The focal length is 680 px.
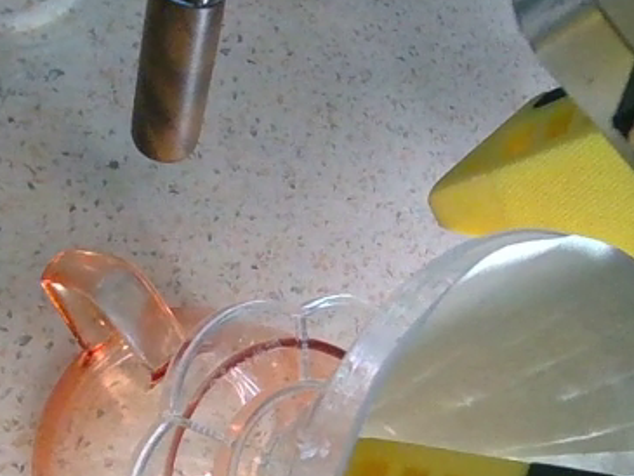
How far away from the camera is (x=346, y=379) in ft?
0.295

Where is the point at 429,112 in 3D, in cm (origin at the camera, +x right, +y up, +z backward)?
(5.6, 6.2, -34.7)

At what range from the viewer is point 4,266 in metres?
0.221

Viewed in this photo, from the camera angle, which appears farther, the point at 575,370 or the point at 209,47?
the point at 209,47

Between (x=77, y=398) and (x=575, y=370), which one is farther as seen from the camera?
(x=77, y=398)

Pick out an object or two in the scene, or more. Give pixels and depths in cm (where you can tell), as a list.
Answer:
- pink cup (75, 461): 22.1 cm
- white coffee filter (563, 357): 13.7 cm
- clear dripper (344, 390)

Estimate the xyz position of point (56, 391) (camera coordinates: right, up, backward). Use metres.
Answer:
(-0.088, -0.052, -0.222)

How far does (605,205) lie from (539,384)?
0.047 meters

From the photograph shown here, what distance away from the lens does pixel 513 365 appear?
0.460ft

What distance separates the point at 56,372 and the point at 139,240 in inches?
2.21

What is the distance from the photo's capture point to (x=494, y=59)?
0.383m

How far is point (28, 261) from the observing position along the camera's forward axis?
0.225m

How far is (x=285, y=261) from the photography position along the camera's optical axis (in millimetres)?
283

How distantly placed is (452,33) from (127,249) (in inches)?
8.46

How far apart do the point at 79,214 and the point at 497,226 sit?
14.4 centimetres

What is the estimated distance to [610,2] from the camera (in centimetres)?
6.5

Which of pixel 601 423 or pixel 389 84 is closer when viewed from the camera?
pixel 601 423

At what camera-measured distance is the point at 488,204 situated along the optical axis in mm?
176
